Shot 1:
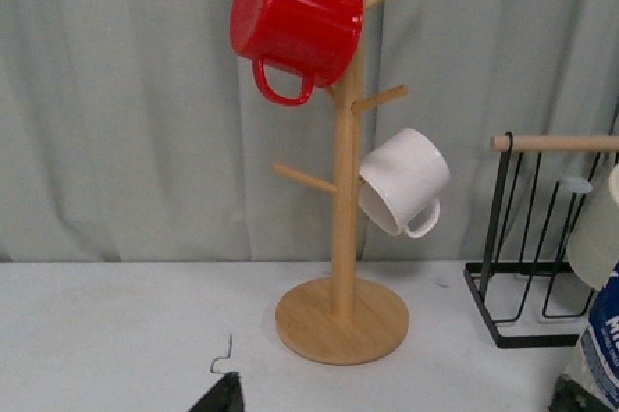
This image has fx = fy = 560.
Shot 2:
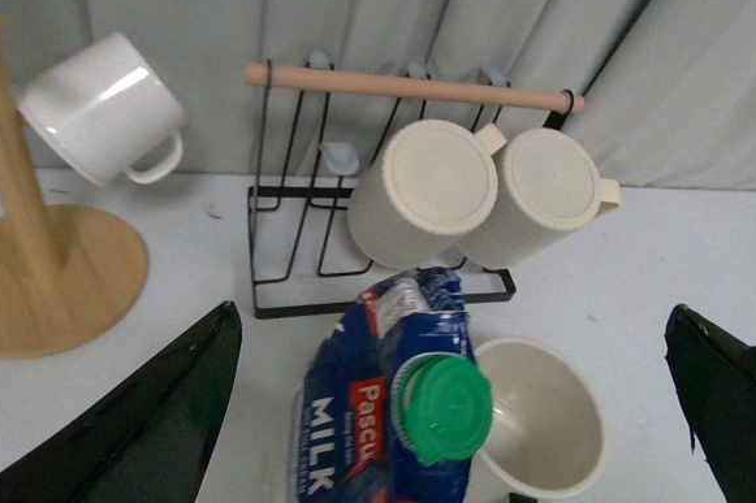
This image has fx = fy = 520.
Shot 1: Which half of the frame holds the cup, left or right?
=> right
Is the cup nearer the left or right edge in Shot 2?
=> left
